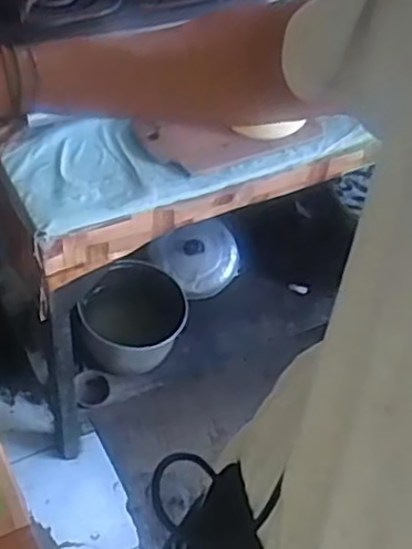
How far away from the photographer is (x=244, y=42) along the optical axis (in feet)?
1.608

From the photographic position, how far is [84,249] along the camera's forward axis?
3.689 ft

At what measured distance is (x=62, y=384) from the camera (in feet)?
4.692

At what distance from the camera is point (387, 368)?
1.220 feet

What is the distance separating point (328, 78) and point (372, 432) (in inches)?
8.71

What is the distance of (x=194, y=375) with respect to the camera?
1.813m

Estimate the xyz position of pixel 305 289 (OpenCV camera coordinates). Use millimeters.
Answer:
(246, 41, 1818)

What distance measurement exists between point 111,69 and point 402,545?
0.342 meters

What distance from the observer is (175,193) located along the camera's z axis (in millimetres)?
1145

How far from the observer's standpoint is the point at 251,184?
1.201m

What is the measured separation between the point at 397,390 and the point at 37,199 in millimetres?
832

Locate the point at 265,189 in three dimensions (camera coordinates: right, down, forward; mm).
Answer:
(98, -142, 1234)

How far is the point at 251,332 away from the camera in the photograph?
5.848 feet

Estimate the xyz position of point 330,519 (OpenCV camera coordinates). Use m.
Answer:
(0.077, 0.153, 0.439)

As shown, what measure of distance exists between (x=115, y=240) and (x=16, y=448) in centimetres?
75.1

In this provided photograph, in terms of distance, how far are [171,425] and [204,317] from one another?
289mm

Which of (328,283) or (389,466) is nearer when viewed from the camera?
(389,466)

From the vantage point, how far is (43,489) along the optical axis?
159.3 centimetres

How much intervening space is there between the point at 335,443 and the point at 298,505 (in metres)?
0.071
